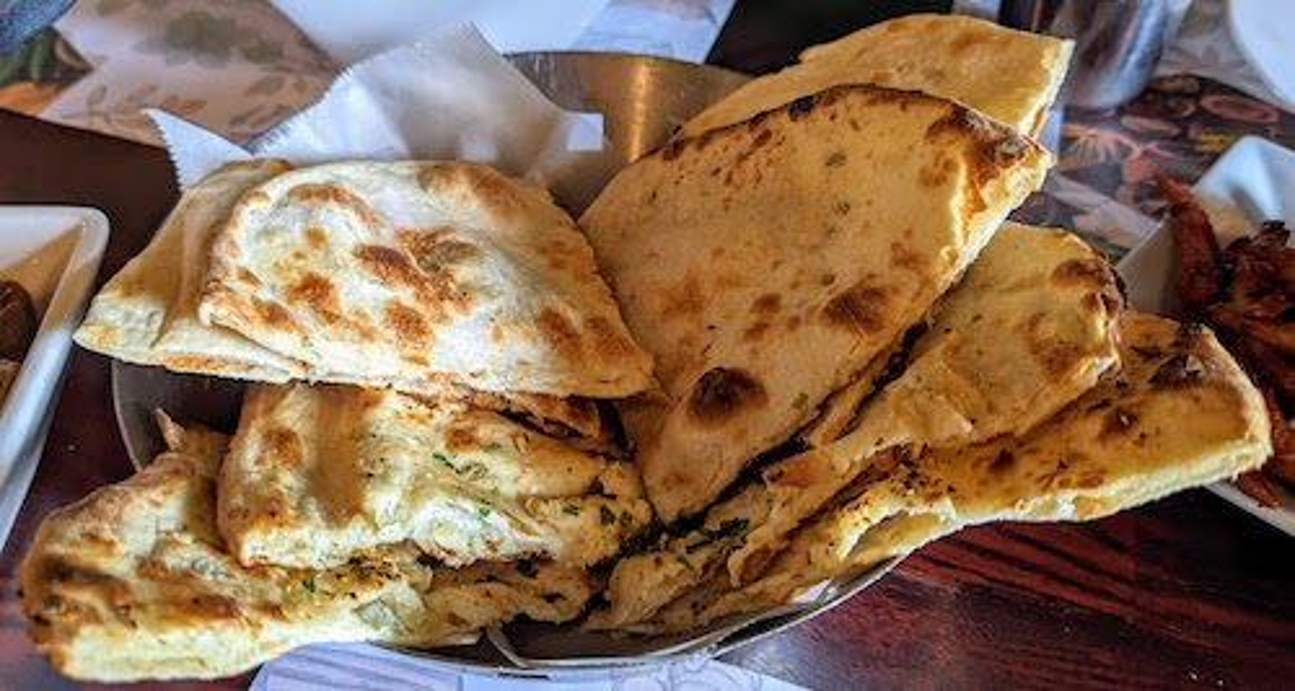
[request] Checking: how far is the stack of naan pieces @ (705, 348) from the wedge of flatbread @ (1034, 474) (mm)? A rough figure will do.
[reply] I get 94 millimetres.
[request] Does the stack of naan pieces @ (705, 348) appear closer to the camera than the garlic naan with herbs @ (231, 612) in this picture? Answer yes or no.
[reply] no
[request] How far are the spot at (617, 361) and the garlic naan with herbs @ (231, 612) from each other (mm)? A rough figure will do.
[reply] About 112 millimetres.
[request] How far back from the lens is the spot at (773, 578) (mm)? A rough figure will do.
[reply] That's 401 millimetres.
